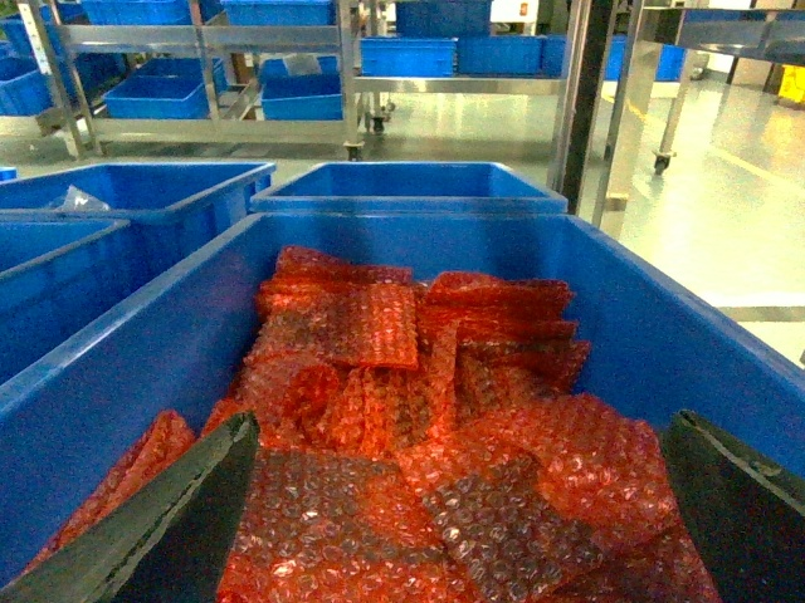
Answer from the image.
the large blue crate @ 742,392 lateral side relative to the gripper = right
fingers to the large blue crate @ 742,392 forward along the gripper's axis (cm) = 11.9
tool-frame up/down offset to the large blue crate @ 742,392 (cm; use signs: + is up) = -8.7
